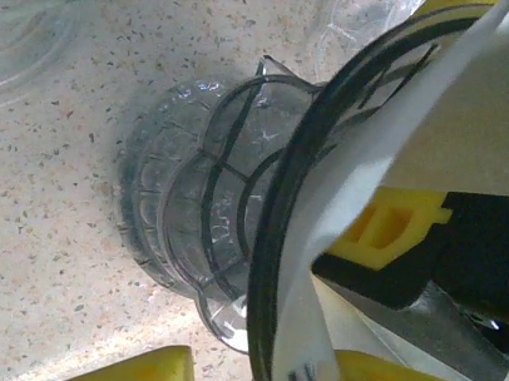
If this photo were mirrored horizontally, would the white coffee filter @ x=503, y=108 appear to the right or left of the dripper @ x=268, y=272?
left
Camera's view: is leftward or rightward the way to push the white coffee filter @ x=503, y=108 so it ends up touching the dripper @ x=268, y=272?
leftward
